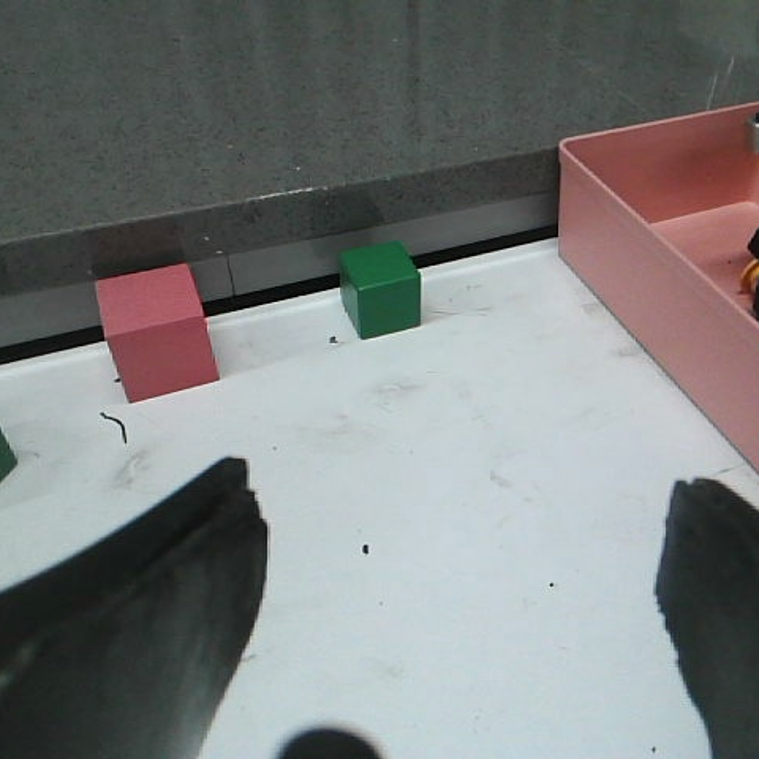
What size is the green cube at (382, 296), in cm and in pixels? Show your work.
Physical size ≈ 6.5 cm
Edges: (373, 245), (389, 332)
Apparent size = sqrt((389 - 373)^2 + (332 - 245)^2) = 88 px
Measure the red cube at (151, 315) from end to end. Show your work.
Physical size ≈ 8.0 cm
Edges: (141, 273), (171, 391)
Apparent size = sqrt((171 - 141)^2 + (391 - 273)^2) = 122 px
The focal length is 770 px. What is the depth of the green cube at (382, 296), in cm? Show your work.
Depth = focal length * physical size / apparent size = 770 * 6.5 / 88 = 56.9 cm
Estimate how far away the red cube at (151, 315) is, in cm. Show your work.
Depth = focal length * physical size / apparent size = 770 * 8.0 / 122 = 50.5 cm
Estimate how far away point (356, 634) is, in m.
0.397
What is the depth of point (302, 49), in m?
0.737
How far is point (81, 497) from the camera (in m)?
0.455
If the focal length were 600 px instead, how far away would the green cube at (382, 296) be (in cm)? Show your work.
Depth = focal length * physical size / apparent size = 600 * 6.5 / 88 = 44.3 cm
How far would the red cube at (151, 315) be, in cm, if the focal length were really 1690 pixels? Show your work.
Depth = focal length * physical size / apparent size = 1690 * 8.0 / 122 = 110.8 cm
